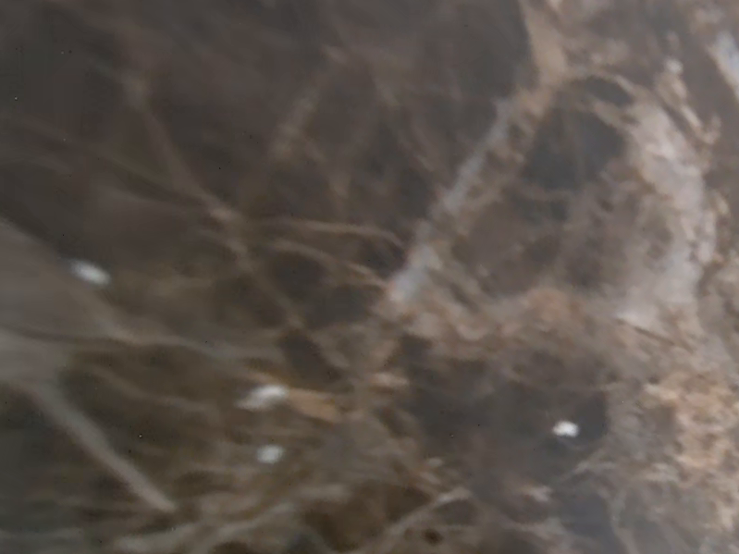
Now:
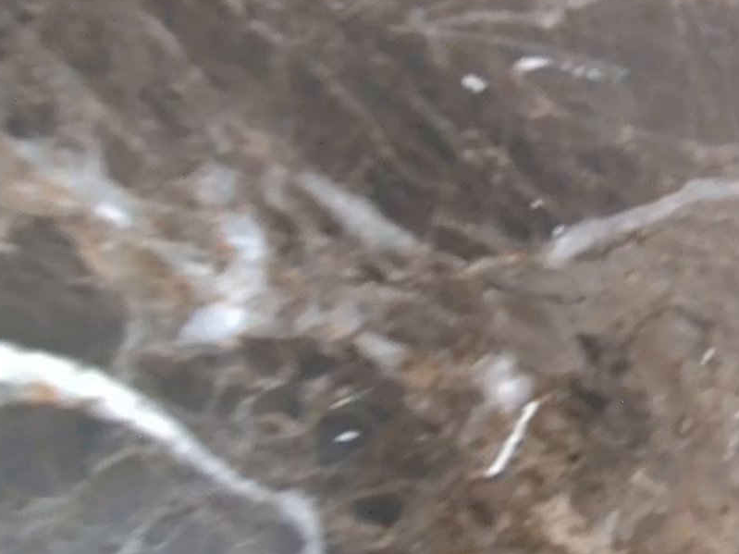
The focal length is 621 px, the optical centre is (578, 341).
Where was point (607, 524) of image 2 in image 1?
out of view
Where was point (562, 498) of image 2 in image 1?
out of view
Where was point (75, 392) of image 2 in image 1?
out of view
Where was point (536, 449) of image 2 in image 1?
out of view
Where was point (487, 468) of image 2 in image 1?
out of view
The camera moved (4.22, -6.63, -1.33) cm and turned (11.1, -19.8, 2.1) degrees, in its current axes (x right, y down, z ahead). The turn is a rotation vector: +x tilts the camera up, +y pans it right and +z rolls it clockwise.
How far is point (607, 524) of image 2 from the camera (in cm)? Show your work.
Same point in image 1: out of view, so can't triangulate
Depth ≈ 10.1 cm
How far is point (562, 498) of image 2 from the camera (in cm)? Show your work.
Same point in image 1: out of view, so can't triangulate
Depth ≈ 10.0 cm
